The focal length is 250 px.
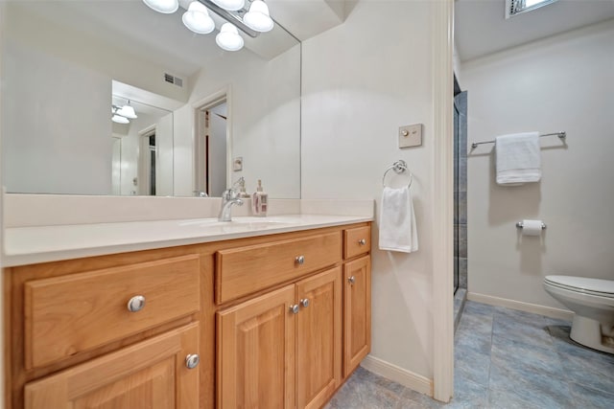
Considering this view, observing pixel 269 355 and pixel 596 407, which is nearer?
pixel 269 355

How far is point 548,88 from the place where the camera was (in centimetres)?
201

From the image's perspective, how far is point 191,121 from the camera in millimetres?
1226

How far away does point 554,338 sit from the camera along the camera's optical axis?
168cm

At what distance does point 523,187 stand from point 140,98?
2774mm

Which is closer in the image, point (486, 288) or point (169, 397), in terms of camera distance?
point (169, 397)

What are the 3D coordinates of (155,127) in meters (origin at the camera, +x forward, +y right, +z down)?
(1.10, -0.67, -0.34)

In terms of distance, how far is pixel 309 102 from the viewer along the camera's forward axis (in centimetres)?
167

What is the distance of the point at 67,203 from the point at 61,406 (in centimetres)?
67

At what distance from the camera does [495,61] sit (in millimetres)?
2230

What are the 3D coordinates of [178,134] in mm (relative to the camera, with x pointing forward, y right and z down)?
(1174, -608, -332)

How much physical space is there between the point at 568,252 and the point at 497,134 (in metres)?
1.10

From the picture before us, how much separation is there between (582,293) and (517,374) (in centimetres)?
72

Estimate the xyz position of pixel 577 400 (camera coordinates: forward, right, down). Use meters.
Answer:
(1.15, 1.26, 0.92)

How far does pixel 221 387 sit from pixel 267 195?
36.8 inches

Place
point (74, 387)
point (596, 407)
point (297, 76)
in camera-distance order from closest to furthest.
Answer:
point (74, 387)
point (596, 407)
point (297, 76)

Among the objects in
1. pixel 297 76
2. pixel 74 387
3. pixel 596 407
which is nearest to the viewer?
pixel 74 387

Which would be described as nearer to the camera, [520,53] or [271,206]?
[271,206]

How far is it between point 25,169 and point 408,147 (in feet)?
4.89

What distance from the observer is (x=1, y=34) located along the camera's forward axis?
0.39 m

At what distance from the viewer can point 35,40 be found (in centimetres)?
80

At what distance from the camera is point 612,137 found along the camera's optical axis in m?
1.80

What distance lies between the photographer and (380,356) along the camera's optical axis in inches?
53.2
